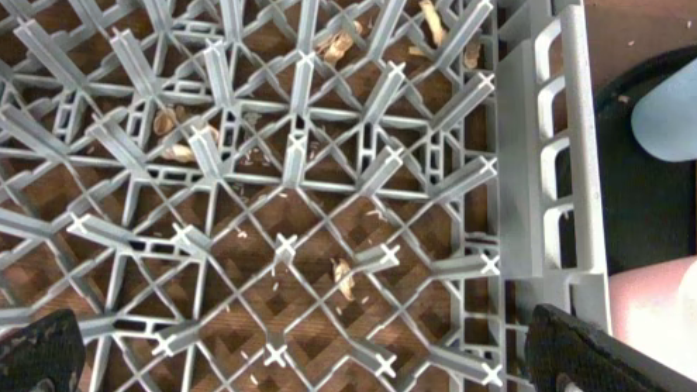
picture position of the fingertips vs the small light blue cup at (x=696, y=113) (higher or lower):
Lower
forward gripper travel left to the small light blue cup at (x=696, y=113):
219 millimeters
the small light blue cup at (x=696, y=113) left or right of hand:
Right
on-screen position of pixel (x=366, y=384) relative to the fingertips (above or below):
Below
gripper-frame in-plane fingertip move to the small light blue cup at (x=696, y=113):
Right by 261 millimeters and down by 27 millimeters
